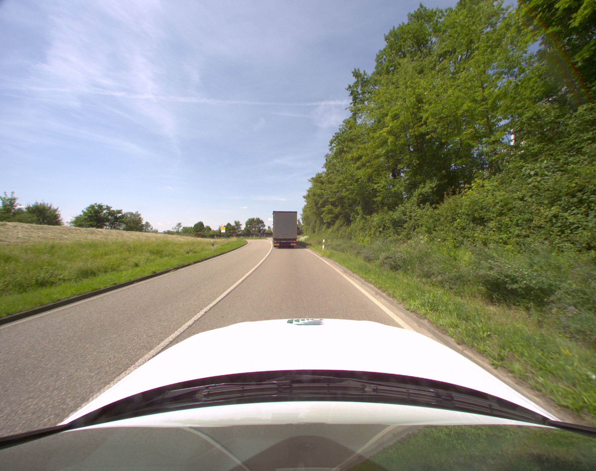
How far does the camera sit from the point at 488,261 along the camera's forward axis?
4.51 meters

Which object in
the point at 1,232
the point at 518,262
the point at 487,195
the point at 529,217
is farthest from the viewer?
the point at 1,232

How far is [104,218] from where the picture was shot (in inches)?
2373

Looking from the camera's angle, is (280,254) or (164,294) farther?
(280,254)

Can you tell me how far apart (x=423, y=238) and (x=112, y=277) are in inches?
427

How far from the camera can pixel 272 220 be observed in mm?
23263

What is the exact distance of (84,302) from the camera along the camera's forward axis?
544 centimetres

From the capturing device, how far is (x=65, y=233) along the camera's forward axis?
13.0 m

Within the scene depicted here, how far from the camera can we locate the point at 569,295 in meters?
3.21

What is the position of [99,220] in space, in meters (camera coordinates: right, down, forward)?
(-54.48, -3.60, 59.97)

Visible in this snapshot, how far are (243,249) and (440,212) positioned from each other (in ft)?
60.1

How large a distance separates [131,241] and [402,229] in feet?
54.6

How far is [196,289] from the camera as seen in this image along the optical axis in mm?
6344

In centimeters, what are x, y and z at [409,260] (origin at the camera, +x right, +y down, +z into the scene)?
(366, 89, 760)

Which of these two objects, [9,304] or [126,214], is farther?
[126,214]

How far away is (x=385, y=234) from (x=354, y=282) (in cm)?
784

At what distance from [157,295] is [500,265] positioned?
7.85 metres

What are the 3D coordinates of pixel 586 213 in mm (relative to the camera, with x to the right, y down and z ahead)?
(5976, -431, 4690)

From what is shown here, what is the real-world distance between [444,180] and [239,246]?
21.7 meters

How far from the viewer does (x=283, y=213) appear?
76.6ft

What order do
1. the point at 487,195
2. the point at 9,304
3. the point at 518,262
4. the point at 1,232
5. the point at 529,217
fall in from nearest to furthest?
the point at 518,262 < the point at 9,304 < the point at 529,217 < the point at 487,195 < the point at 1,232

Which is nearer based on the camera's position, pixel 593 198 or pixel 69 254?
pixel 593 198

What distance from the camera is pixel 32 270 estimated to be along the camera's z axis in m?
6.98
